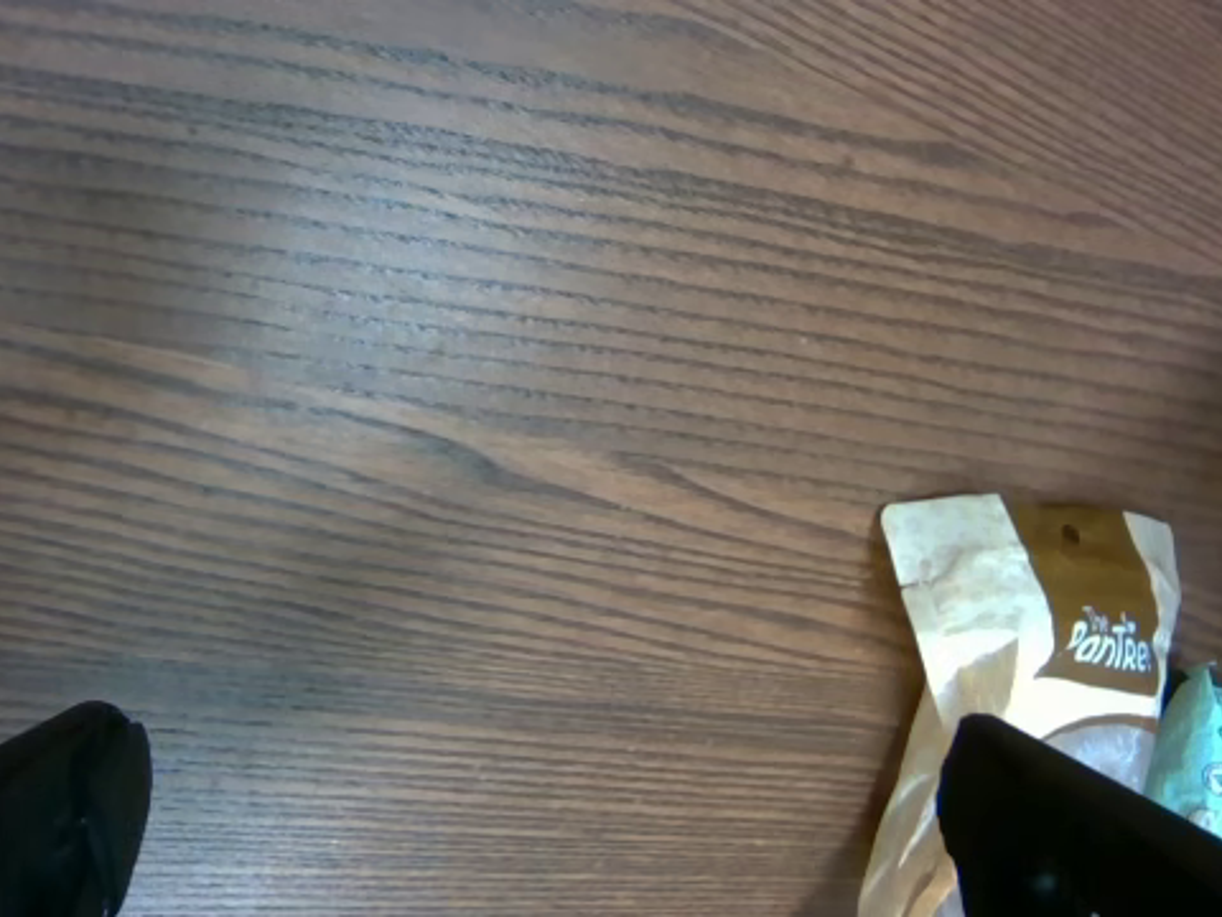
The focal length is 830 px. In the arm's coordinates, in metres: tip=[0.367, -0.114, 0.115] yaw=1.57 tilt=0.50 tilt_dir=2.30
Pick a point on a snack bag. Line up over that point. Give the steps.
Snack bag: pixel (1042, 584)
Where the gripper would land: (343, 532)
Error right in the picture ≈ 0.212 m
Error up in the picture ≈ -0.025 m
Picture right, in the arm's axes = (cos(yaw), sin(yaw)) = (cos(1.57), sin(1.57)) = (0.001, 1.000)
Picture up, in the arm's axes = (-sin(yaw), cos(yaw)) = (-1.000, 0.001)
Move = error right * picture right + error up * picture up = 0.212 * (0.001, 1.000) + (-0.025) * (-1.000, 0.001) = (0.025, 0.212) m
Goal = tip + move = (0.367, -0.114) + (0.025, 0.212) = (0.392, 0.098) m
Length of the move = sqrt(0.025^2 + 0.212^2) = 0.213 m
Already lined up (within 0.02 m)? 0.213 >= 0.02, so no
